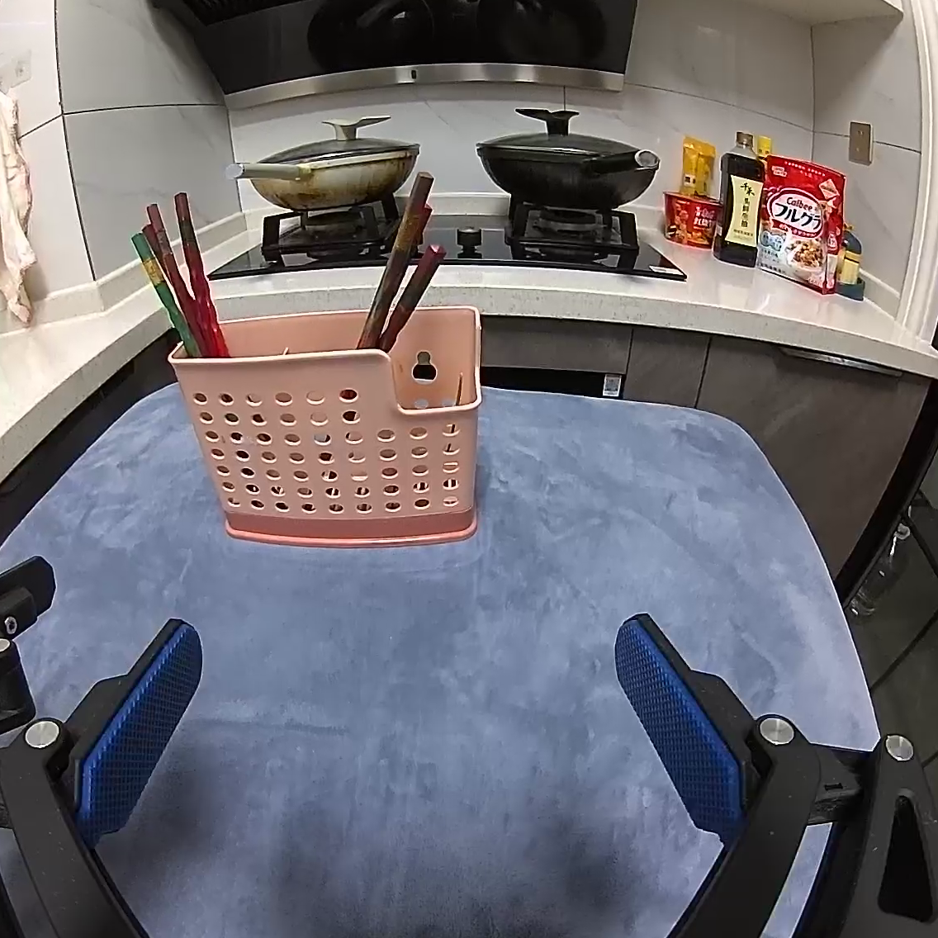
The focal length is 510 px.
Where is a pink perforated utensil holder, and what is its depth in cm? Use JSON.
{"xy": [324, 439], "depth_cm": 30.2}
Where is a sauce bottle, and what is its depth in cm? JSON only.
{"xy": [742, 171], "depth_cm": 65.1}
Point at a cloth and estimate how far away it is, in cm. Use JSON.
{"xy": [13, 253], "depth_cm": 58.6}
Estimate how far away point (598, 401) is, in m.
0.49
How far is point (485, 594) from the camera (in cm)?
31.2
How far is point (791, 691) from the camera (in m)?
0.23
